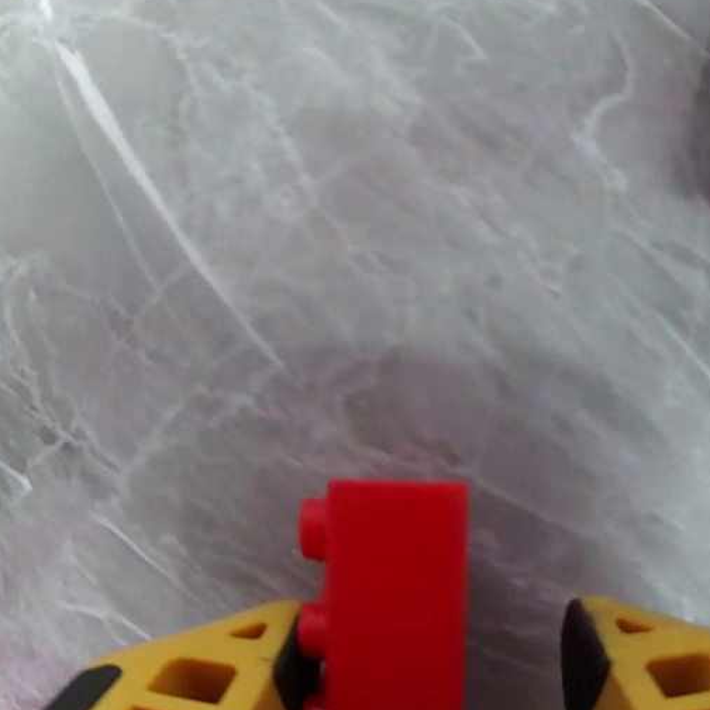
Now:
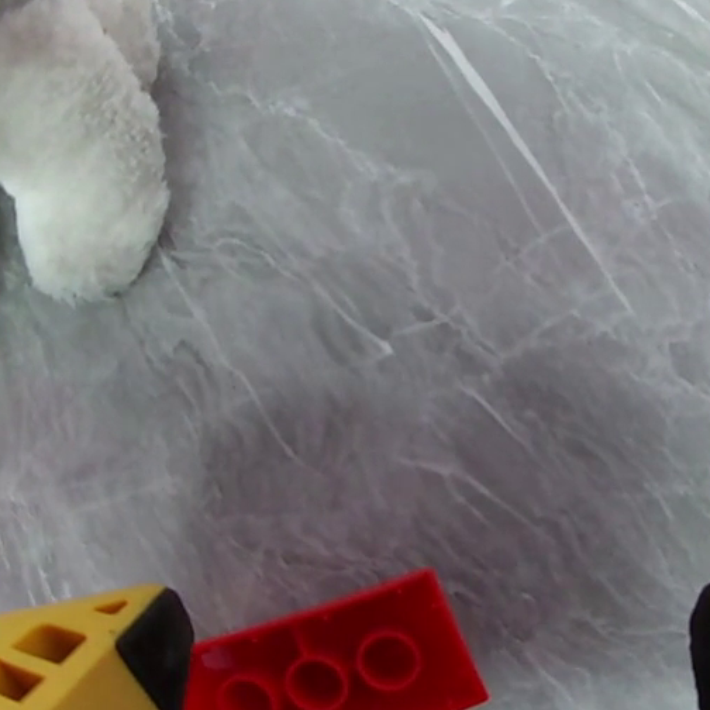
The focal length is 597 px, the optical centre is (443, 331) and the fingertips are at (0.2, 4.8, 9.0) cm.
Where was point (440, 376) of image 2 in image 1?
[73, 507]
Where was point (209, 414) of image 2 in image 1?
out of view
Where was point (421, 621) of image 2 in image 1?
out of view
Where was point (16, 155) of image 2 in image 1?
out of view
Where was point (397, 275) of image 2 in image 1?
[22, 394]
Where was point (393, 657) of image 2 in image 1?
out of view
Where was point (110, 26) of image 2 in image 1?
out of view
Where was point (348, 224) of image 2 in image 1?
out of view
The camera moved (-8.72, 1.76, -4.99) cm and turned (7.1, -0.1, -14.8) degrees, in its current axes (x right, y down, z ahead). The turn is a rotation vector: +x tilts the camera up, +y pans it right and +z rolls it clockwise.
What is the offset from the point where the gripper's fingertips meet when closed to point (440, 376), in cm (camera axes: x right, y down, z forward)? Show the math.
In image 1: (73, 507)
Lens distortion: too large to triangulate
Depth by eye ≈ 15.0 cm
Right of the camera = (x - centre x) * depth / focal length = (440 - 443) * 15.0 / 597 = -0.1 cm
Down from the camera = (y - centre y) * depth / focal length = (376 - 331) * 15.0 / 597 = 1.1 cm
Offset = (right, down, depth) - fingertips = (-0.1, 1.1, 15.0) - (0.2, 4.8, 9.0) = (-0.3, -3.7, 6.0) cm
Is that point where the fingertips would close? no
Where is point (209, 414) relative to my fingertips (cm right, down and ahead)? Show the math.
In image 1: out of view, so can't triangulate
Depth by eye ≈ 14.1 cm
Right of the camera ≈ -5.9 cm
Down from the camera ≈ 2.1 cm
Offset = (right, down, depth) - fingertips = (-5.9, 2.1, 14.1) - (0.2, 4.8, 9.0) = (-6.1, -2.7, 5.1) cm
Is that point where the fingertips would close? no
